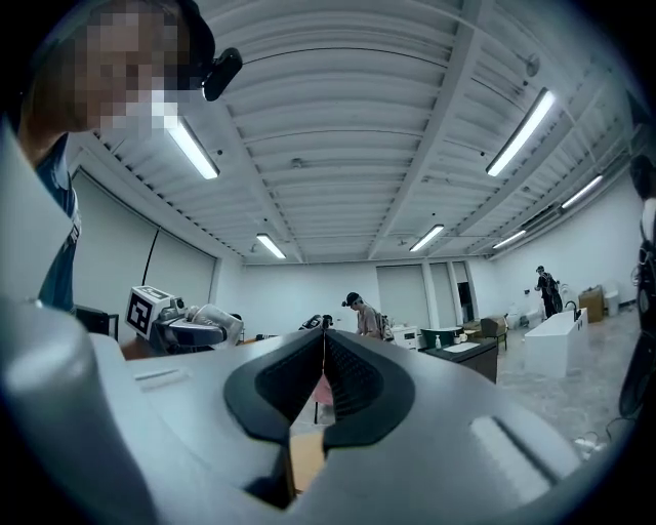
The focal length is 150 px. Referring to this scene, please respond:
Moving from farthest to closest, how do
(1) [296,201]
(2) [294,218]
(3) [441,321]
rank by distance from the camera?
1. (3) [441,321]
2. (2) [294,218]
3. (1) [296,201]

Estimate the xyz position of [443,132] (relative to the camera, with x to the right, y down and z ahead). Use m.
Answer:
(1.069, -1.155, 0.985)

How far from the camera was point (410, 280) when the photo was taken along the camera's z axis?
4515mm

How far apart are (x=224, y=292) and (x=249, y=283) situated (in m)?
0.890

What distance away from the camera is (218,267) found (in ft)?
12.203

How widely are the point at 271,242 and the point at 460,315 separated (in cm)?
584.8

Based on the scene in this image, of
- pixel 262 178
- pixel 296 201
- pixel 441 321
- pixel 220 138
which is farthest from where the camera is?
pixel 441 321

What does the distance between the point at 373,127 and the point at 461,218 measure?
2.868 metres

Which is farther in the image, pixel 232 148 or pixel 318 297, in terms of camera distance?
pixel 318 297

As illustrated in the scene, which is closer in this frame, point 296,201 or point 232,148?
point 232,148

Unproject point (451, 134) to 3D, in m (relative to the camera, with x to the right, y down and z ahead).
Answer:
(1.359, -1.350, 1.142)

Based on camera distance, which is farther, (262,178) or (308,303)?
(308,303)

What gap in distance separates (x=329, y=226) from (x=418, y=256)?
3226 mm

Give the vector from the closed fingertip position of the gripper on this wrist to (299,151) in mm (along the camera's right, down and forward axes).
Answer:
(-296, -1237, 1397)

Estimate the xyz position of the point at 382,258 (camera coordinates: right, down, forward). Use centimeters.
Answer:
(169.4, 2.2, 455.8)

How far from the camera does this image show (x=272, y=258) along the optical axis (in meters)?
4.700

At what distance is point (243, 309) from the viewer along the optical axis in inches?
168.97

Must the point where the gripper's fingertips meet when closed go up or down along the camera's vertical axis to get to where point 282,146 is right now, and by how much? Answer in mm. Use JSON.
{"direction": "up", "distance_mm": 1266}

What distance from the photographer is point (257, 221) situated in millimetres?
2838

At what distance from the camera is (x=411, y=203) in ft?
7.700

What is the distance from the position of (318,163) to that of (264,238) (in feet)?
5.112

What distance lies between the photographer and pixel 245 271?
472.9 centimetres

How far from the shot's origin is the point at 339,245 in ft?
13.023

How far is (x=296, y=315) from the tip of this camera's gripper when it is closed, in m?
4.488

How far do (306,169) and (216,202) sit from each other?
66.77 inches

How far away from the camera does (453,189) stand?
1.918m

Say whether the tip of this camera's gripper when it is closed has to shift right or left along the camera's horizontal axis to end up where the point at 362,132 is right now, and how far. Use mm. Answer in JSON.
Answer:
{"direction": "right", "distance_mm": 362}
